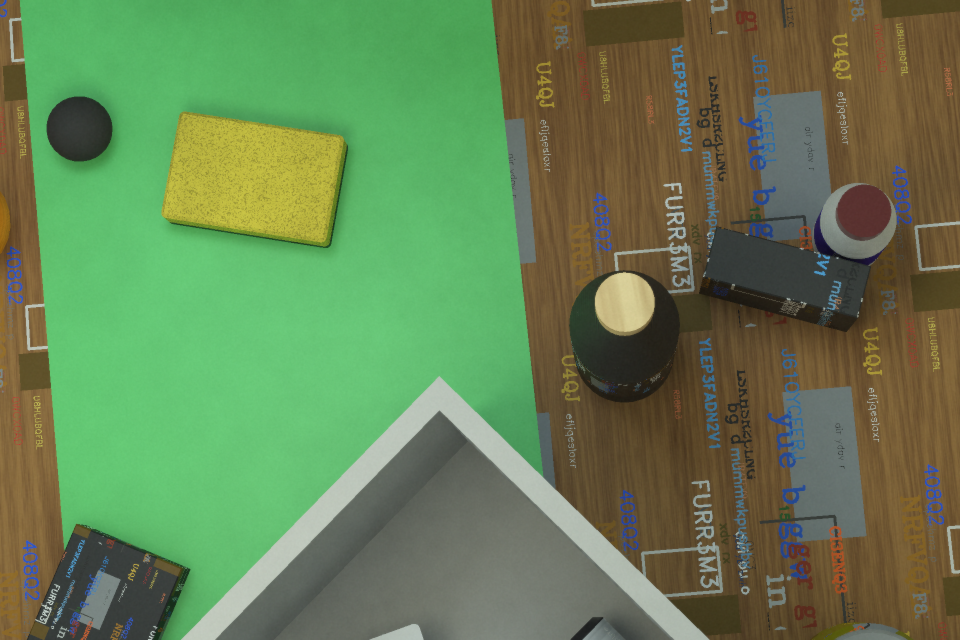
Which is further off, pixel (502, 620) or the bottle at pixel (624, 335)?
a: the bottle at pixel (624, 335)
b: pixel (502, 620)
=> b
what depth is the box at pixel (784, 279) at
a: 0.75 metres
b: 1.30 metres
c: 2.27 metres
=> b
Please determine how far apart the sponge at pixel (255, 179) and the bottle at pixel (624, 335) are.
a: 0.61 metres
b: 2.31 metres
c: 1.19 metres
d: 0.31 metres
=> d
